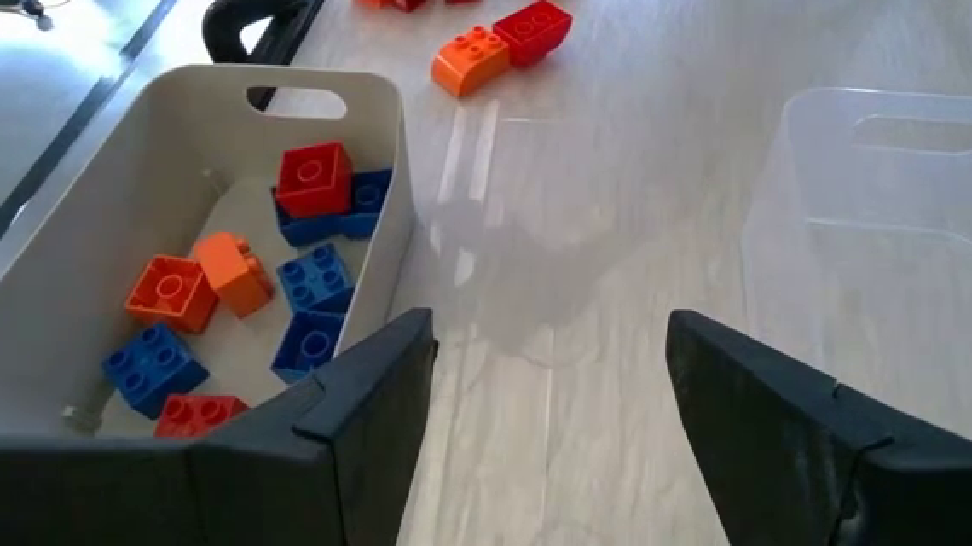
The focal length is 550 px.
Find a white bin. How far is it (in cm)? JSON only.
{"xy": [176, 180], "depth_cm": 30.2}
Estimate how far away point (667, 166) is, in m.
0.334
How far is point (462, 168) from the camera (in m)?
0.344
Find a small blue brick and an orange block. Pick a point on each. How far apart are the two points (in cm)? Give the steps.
Small blue brick: pixel (152, 369), depth ≈ 25.4 cm
Orange block: pixel (232, 267), depth ≈ 27.1 cm
Offset across the image ≈ 5.5 cm
Depth offset = 27.1 - 25.4 = 1.7 cm
Distance = √(offset across the image² + depth offset²) = √(5.5² + 1.7²) = 5.8 cm
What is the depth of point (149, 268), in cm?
28.0
